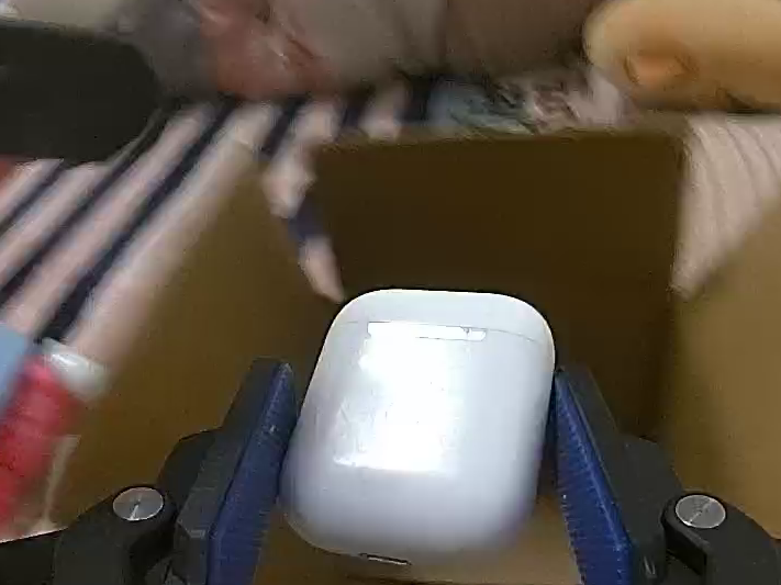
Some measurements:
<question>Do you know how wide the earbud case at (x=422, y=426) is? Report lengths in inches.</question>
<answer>about 1.6 in</answer>
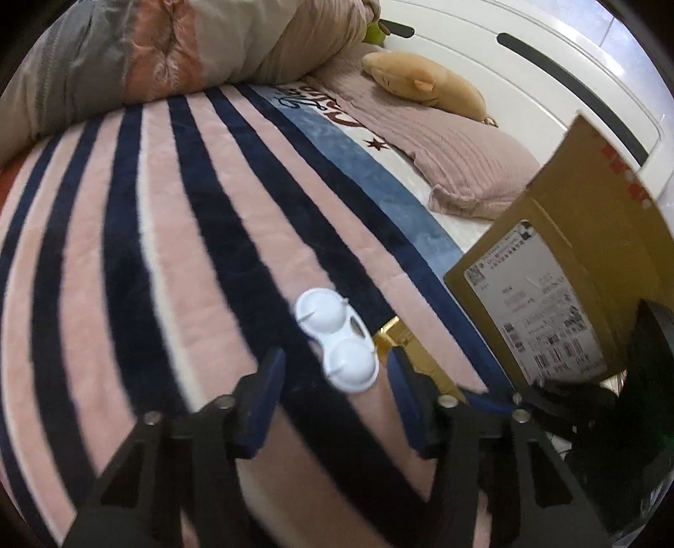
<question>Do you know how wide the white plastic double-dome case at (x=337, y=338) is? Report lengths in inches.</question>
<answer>about 1.3 in</answer>
